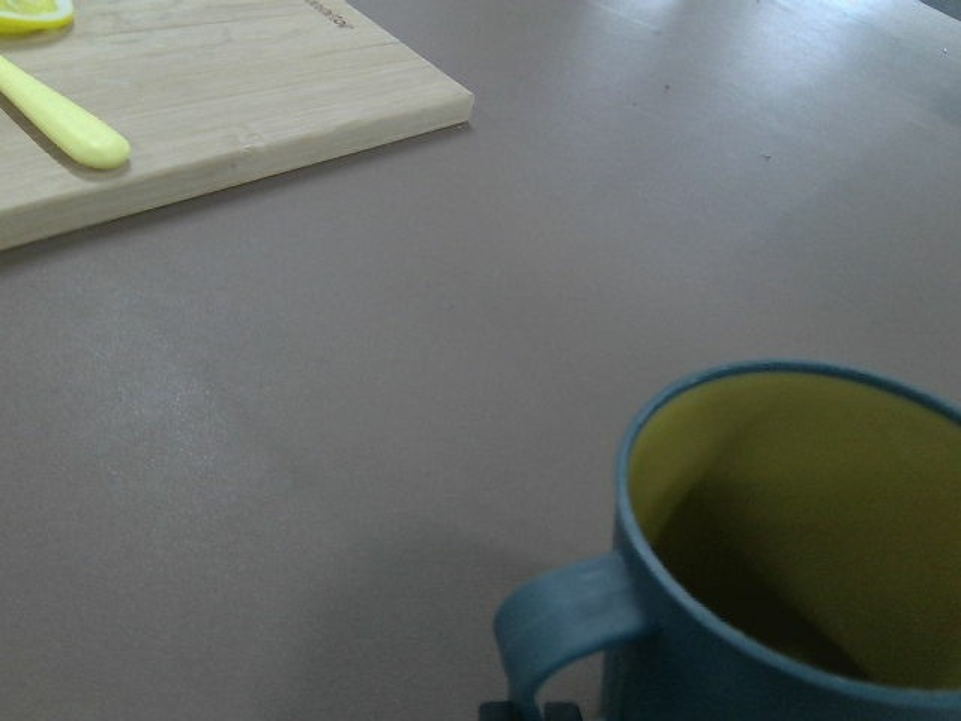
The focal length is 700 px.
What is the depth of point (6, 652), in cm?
16.6
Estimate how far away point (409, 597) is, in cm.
20.2
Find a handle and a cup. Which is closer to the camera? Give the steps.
Handle: pixel (578, 609), depth ≈ 13.0 cm
Cup: pixel (778, 579), depth ≈ 19.0 cm
Compare the depths: 13.0 < 19.0
Closer to the camera: handle
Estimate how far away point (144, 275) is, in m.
0.26
